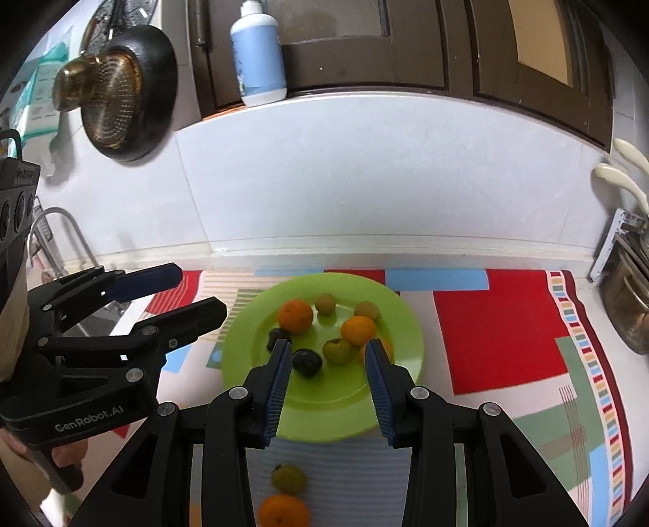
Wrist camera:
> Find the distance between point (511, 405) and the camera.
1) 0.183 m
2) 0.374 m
1
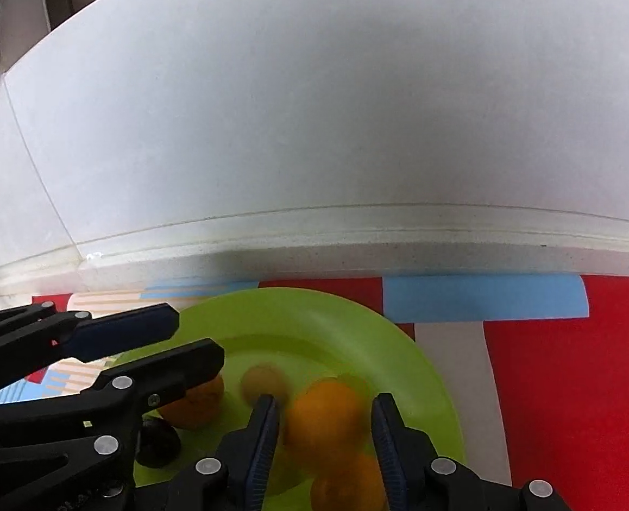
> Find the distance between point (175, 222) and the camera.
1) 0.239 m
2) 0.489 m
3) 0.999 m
1
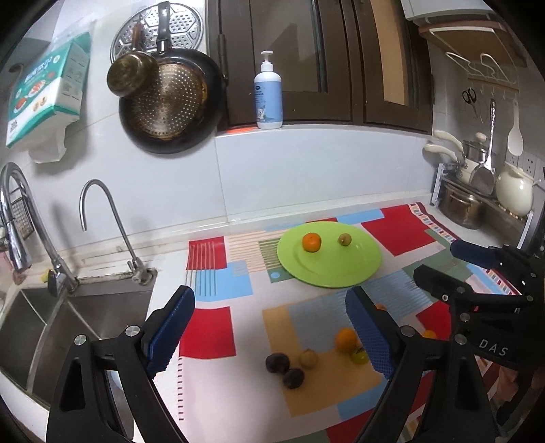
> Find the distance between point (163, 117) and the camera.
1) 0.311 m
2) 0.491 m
1
